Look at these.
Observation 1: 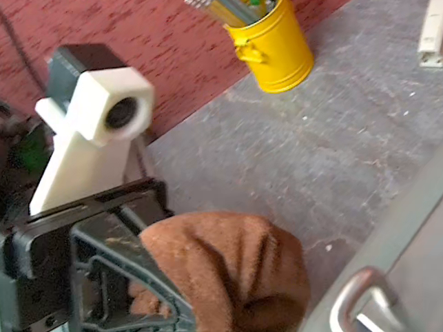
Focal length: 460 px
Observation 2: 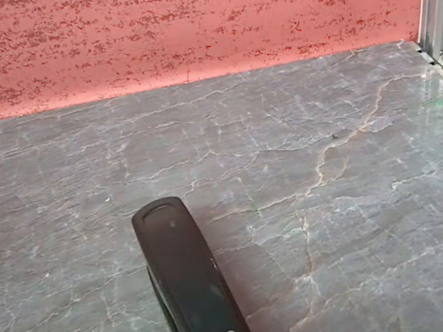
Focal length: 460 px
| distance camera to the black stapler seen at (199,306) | 21.7 cm |
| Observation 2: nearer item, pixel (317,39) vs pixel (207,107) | Pixel (207,107) |
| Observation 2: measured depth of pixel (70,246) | 32.1 cm |
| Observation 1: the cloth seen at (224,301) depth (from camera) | 21.9 cm |
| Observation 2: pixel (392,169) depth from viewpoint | 31.6 cm |
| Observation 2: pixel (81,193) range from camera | 36.2 cm |
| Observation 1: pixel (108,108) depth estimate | 23.9 cm |
